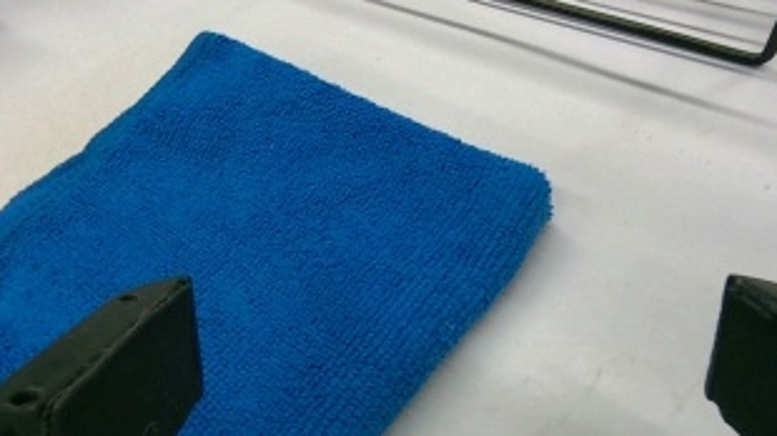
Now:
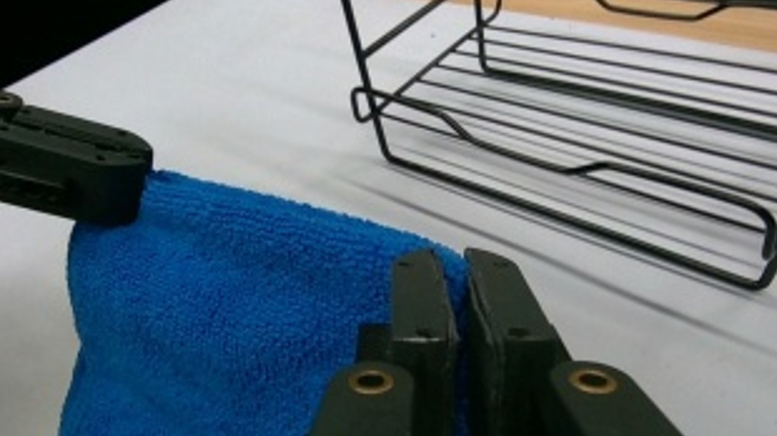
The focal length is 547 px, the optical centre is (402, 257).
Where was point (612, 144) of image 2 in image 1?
out of view
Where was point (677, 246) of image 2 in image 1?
[673, 29]
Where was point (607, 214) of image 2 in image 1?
[597, 1]
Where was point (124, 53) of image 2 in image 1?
out of view
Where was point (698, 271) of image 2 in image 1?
[693, 51]
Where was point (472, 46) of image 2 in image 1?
out of view
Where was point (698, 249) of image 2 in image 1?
[696, 31]
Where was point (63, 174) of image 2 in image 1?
moved
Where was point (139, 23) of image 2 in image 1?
out of view
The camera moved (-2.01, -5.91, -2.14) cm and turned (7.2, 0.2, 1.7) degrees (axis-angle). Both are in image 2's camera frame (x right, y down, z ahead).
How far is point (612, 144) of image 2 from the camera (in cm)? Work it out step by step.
In image 1: out of view, so can't triangulate
Depth ~ 29.3 cm
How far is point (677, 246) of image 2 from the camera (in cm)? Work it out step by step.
In image 1: (673, 29)
Lens distortion: small
With the camera's turn undone = (673, 29) rotated by (-7.2, -0.2, -1.7) degrees = (653, 99)
Parallax in y = 99 - 246 = -147 px
Pixels from centre = 99 - 257 = -158 px
Depth = (focal length * move down - pixels from centre * move ahead) / parallax = (547 * (-5.91) - (-158) * (-2.14)) / (-147) = (-3232.77 - 338.12) / (-147) = -3570.89 / (-147) = 24.3 cm
